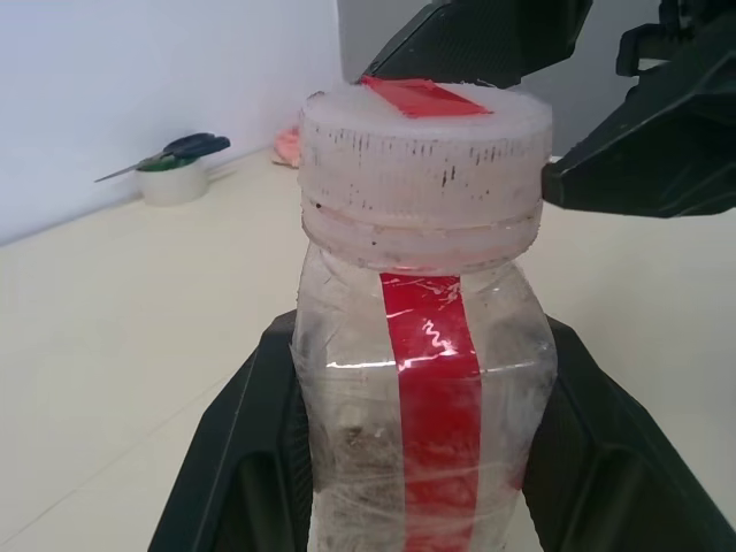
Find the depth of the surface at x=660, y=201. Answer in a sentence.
Its depth is about 69 mm.
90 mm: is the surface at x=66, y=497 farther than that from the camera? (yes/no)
yes
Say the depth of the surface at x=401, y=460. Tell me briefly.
Roughly 65 mm from the viewpoint.
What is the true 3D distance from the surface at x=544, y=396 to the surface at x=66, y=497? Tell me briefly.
262 mm
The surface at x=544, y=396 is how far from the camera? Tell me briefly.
About 65 mm from the camera.
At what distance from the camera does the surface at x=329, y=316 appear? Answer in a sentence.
That's 65 mm.
